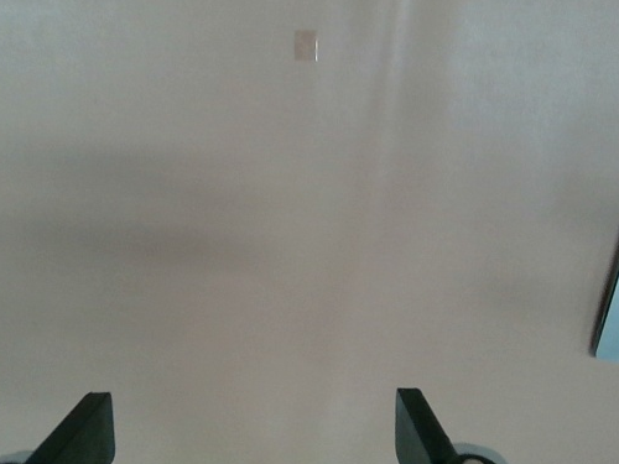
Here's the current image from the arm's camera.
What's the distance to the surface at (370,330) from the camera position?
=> The surface at (370,330) sits about 57.4 cm away.
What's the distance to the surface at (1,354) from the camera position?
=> The surface at (1,354) sits about 58.6 cm away.
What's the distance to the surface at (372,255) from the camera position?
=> The surface at (372,255) sits about 54.6 cm away.
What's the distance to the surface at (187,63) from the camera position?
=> The surface at (187,63) sits about 48.5 cm away.
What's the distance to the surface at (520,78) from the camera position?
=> The surface at (520,78) sits about 49.0 cm away.
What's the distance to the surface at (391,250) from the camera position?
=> The surface at (391,250) sits about 54.5 cm away.
